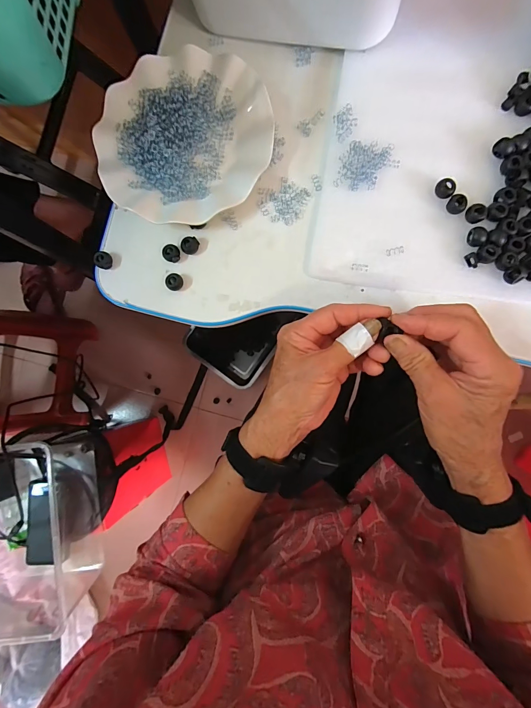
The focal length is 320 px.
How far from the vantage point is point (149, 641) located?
0.243 m

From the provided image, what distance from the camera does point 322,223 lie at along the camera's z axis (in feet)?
1.074

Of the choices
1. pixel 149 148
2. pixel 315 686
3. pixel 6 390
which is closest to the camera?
pixel 315 686

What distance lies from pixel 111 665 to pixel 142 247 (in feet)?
1.158

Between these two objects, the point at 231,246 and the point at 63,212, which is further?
the point at 63,212

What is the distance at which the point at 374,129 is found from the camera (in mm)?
324

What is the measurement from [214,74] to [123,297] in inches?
10.03

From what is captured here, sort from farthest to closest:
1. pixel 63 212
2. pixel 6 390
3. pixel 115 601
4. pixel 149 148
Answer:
pixel 6 390 > pixel 63 212 > pixel 149 148 > pixel 115 601

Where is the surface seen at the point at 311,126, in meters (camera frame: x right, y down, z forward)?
(0.049, -0.243, 0.343)

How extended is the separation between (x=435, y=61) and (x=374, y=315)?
0.285 m

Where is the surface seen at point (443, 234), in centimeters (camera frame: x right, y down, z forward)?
(17.4, -11.6, 31.2)

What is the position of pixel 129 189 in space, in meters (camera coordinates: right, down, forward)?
(-0.142, -0.172, 0.341)

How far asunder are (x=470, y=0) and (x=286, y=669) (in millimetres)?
600

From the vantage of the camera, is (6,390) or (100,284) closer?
(100,284)

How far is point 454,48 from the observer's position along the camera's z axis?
0.324 metres

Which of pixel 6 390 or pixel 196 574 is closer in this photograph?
pixel 196 574

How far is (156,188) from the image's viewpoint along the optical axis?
0.345 meters

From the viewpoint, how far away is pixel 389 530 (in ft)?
1.111

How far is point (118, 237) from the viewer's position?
14.17 inches

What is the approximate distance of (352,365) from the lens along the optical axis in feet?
0.994

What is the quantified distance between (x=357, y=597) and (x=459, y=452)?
5.80 inches

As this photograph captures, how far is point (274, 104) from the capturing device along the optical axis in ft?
1.155

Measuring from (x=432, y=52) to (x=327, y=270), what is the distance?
245 millimetres
